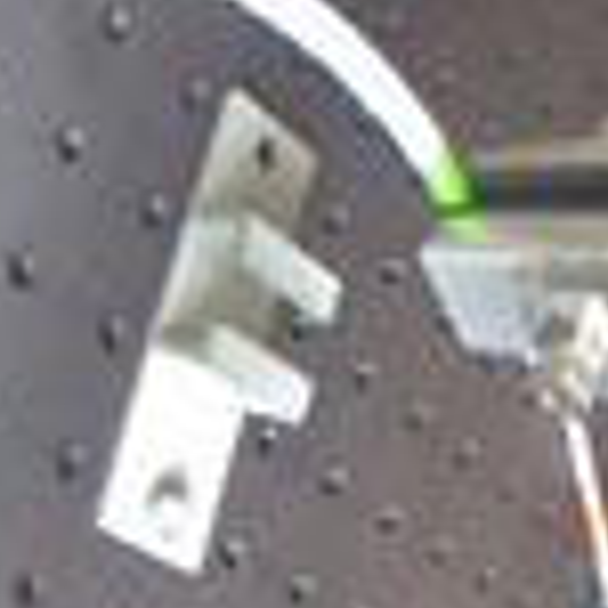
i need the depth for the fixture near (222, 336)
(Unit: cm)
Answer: 18.4 cm
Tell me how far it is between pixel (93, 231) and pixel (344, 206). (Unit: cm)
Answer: 7.6 cm
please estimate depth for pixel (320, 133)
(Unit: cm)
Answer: 23.5 cm
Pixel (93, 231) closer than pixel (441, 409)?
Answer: yep
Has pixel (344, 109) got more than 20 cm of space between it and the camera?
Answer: yep
